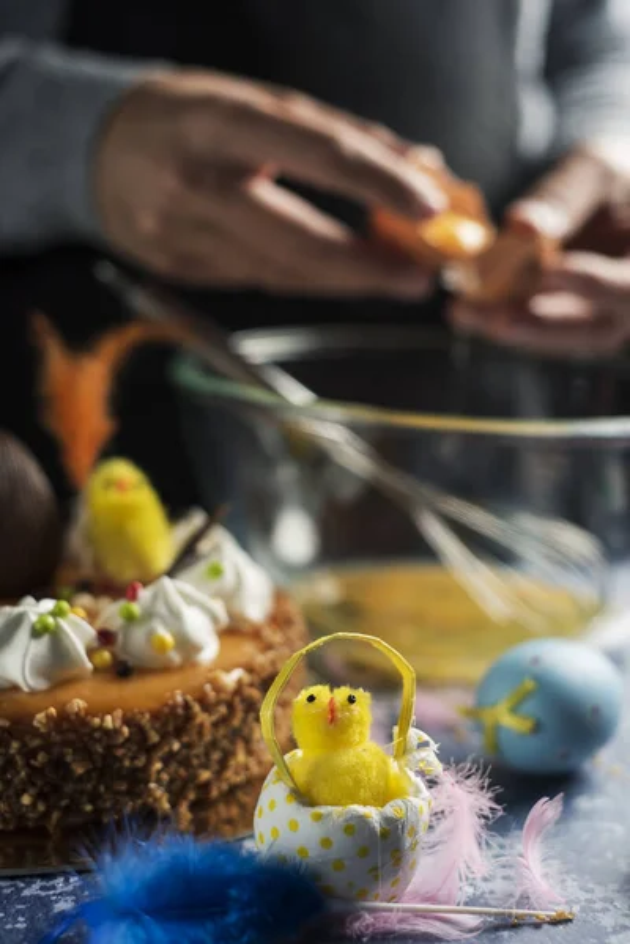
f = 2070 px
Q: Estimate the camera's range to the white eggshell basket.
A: roughly 61cm
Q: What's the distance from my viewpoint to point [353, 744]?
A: roughly 62cm
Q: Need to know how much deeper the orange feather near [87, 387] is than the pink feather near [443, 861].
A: roughly 24cm
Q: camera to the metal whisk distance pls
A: roughly 85cm
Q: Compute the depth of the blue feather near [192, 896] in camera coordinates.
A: roughly 60cm
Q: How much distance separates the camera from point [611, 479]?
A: roughly 85cm
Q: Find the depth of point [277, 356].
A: roughly 93cm
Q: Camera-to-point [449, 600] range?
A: roughly 88cm
